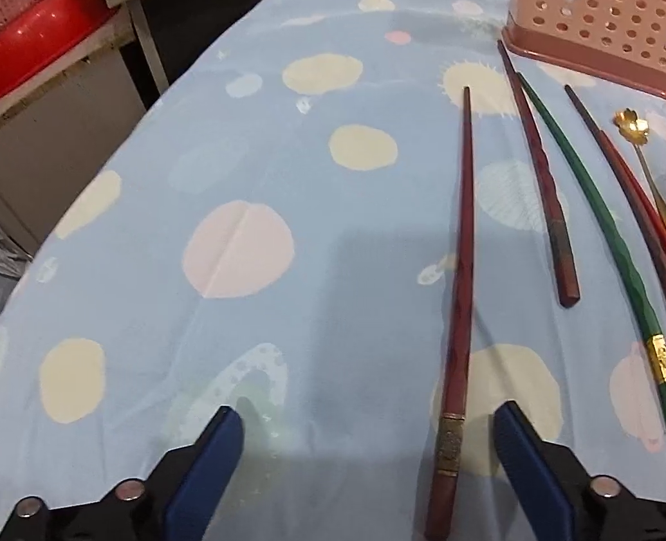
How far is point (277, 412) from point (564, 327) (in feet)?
0.359

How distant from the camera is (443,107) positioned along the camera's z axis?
21.1 centimetres

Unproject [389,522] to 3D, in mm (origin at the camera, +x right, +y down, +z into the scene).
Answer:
(16, 74, 99)

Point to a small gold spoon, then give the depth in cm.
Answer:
(650, 174), 17.4 cm

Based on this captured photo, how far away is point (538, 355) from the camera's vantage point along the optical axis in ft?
0.413

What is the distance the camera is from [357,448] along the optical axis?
0.113 m

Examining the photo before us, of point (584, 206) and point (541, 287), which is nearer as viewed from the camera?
point (541, 287)

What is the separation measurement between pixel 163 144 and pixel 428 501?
0.722 feet

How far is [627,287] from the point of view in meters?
0.137

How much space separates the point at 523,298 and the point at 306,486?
104 millimetres

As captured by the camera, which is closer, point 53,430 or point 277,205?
point 53,430

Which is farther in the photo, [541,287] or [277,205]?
[277,205]

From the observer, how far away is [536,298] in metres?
0.139

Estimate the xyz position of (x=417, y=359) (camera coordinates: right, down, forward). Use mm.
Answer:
(28, 30, 129)

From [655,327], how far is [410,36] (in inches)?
10.28

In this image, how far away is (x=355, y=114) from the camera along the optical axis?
209 millimetres

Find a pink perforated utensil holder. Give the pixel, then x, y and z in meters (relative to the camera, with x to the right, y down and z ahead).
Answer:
(613,20), at (0.205, -0.197, 0.199)

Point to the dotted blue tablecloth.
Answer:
[247,242]

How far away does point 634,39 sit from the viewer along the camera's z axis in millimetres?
202

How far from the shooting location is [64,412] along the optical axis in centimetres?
12.0
